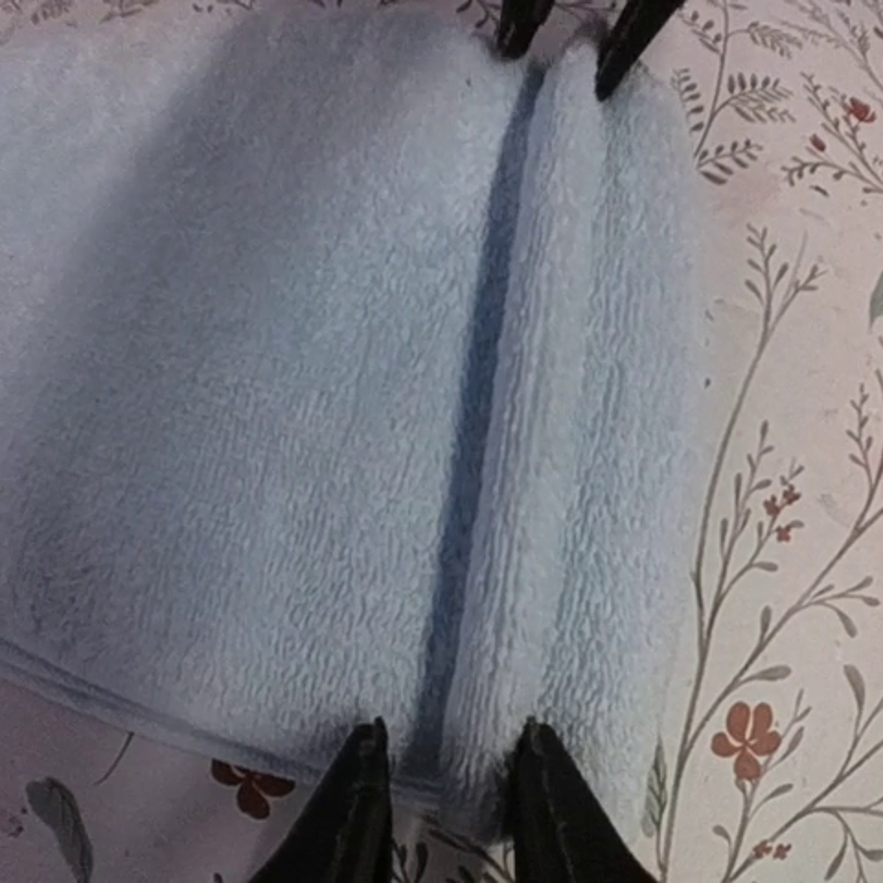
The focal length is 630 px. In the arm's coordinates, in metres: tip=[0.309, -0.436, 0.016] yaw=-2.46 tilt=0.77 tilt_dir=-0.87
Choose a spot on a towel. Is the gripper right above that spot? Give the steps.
Towel: at (282, 330)
Where the gripper would land: (452, 749)
Gap right in the image ≈ -0.034 m
Gap up in the image ≈ 0.076 m
Image right, in the arm's axes = (cos(yaw), sin(yaw)) = (cos(-2.46), sin(-2.46)) = (-0.777, -0.630)
Image up, in the arm's axes = (-sin(yaw), cos(yaw)) = (0.630, -0.777)
Move = gap right × image right + gap up × image up = -0.034 × (-0.777, -0.630) + 0.076 × (0.630, -0.777) = (0.074, -0.038) m
New position = tip + move = (0.309, -0.436) + (0.074, -0.038) = (0.383, -0.474) m
Length of the move = √(0.074² + (-0.038)²) = 0.083 m
Lined up (within 0.02 m)? 0.083 ≥ 0.02, so no
